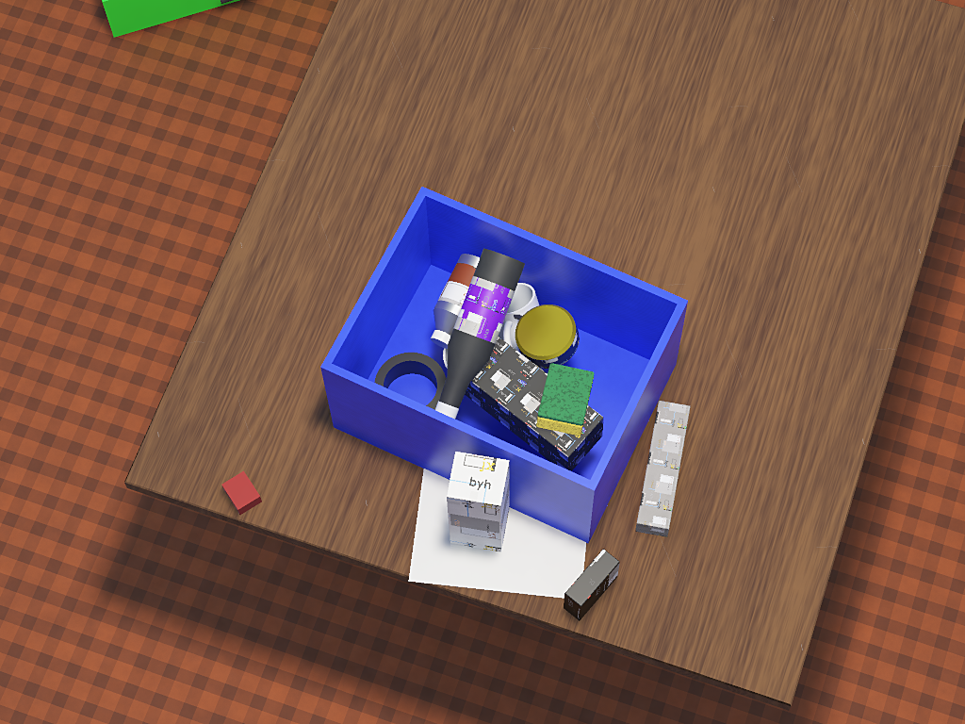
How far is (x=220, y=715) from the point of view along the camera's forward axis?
133.28 inches

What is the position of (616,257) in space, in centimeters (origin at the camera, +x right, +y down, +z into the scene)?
(19.8, -15.4, 303.8)

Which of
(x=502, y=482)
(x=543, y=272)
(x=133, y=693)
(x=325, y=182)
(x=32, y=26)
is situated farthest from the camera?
(x=32, y=26)

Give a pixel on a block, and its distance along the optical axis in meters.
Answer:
[241, 493], 2.876 meters

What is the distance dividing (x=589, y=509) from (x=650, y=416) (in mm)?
253

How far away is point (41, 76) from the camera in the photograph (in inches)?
152.24

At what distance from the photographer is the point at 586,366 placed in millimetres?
2967

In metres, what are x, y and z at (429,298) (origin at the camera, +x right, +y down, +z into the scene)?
(-0.078, -0.093, 3.012)

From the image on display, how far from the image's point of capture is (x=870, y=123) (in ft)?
10.241

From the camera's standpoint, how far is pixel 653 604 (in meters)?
2.829

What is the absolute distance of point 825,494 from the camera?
288.9cm

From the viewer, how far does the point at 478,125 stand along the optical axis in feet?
10.263

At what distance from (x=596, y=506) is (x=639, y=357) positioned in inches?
11.53

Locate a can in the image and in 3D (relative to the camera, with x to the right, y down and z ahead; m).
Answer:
[547, 336], at (0.088, -0.035, 2.811)

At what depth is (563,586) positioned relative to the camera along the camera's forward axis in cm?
284.0

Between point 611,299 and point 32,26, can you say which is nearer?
point 611,299

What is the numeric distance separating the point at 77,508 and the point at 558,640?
853 millimetres

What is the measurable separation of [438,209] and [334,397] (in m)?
0.298

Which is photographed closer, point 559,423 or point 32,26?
point 559,423
